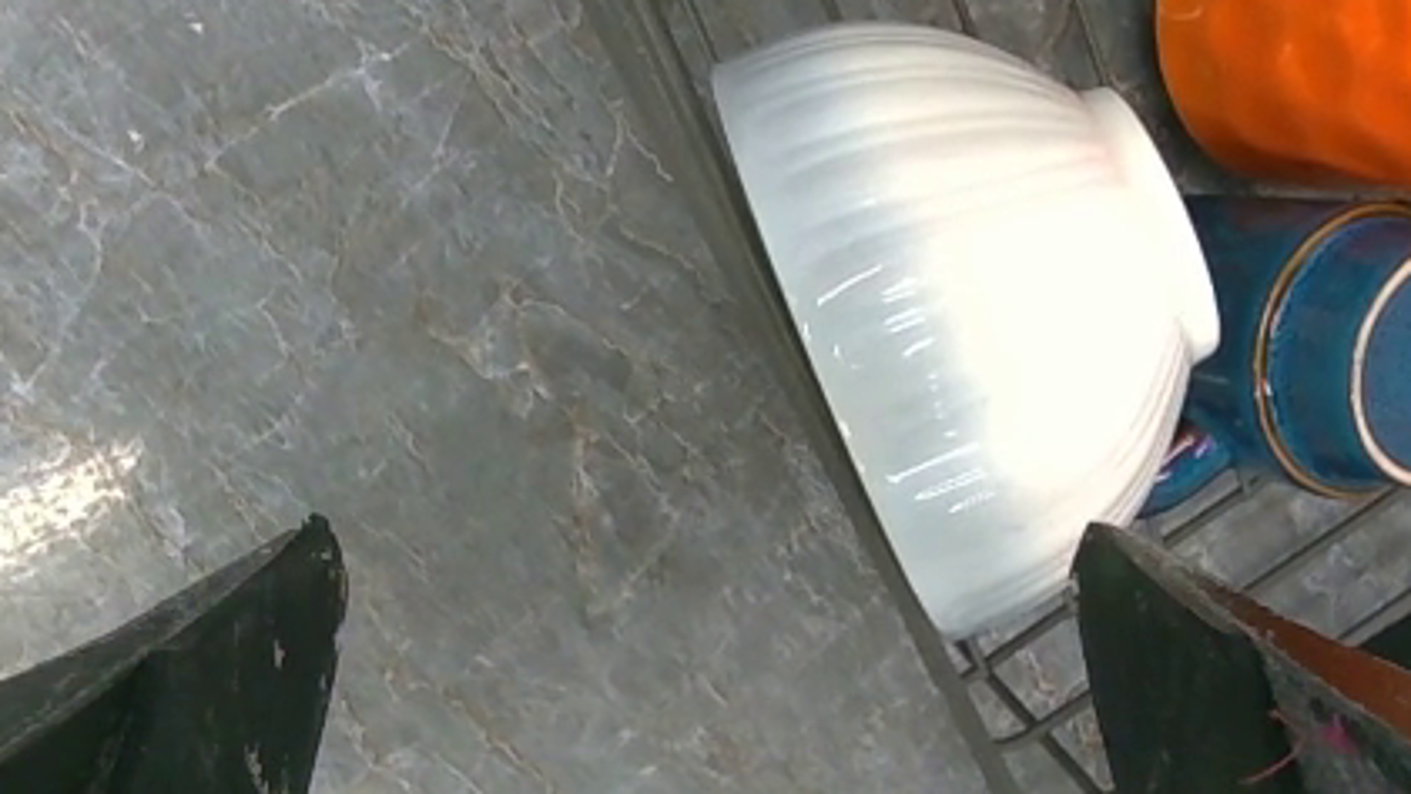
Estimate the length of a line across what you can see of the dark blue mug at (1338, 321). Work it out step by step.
Real size: about 6.1 cm
Edges: (1338, 202), (1338, 494)
Size in pixels = 494 - 202 = 292 px
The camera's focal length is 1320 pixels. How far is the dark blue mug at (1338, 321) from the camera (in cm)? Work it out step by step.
Depth = focal length * real size / size in pixels = 1320 * 6.1 / 292 = 27.6 cm
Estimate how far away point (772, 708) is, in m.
0.347
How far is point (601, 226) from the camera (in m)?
0.305
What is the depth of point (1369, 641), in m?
0.415
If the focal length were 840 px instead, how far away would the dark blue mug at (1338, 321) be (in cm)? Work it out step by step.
Depth = focal length * real size / size in pixels = 840 * 6.1 / 292 = 17.5 cm
